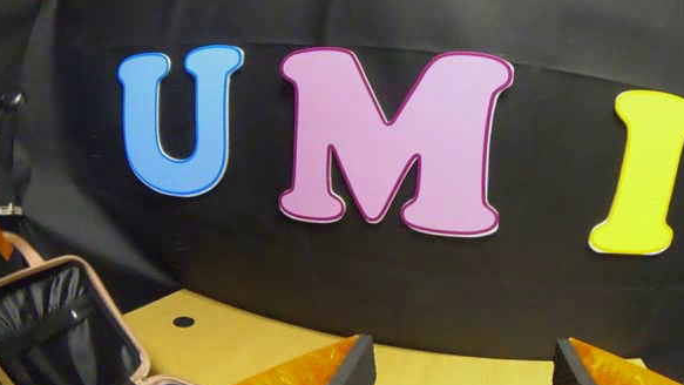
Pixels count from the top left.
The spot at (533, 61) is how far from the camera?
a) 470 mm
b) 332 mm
a
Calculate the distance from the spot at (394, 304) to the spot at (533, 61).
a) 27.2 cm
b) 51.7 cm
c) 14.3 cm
b
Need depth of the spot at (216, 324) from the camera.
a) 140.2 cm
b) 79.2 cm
b
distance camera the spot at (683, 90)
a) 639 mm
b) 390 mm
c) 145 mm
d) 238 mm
b
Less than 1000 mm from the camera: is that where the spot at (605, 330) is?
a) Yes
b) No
a
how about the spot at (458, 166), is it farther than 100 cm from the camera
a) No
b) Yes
a
